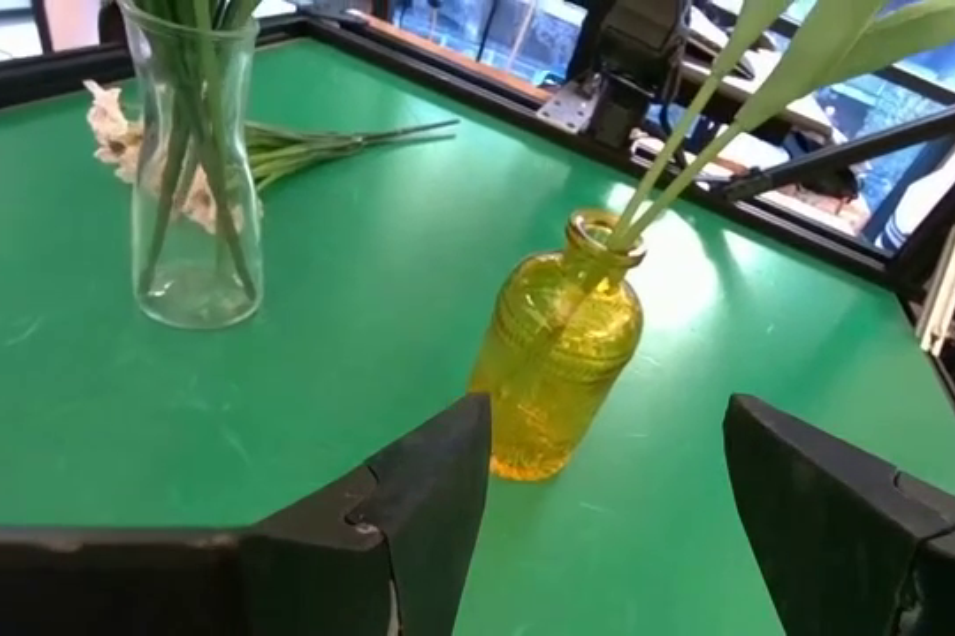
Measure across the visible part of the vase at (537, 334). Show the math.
Actual size ~ 5.7 cm
Edge pixels: (495, 309), (613, 380)
Apparent size = sqrt((613 - 495)**2 + (380 - 309)**2) = 138 px
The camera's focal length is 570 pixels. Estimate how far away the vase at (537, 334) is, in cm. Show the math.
Depth = focal length * actual size / apparent size = 570 * 5.7 / 138 = 23.5 cm
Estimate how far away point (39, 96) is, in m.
0.384
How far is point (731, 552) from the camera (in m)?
0.288
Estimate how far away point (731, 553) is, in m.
0.287
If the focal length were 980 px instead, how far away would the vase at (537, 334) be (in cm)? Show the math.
Depth = focal length * actual size / apparent size = 980 * 5.7 / 138 = 40.5 cm
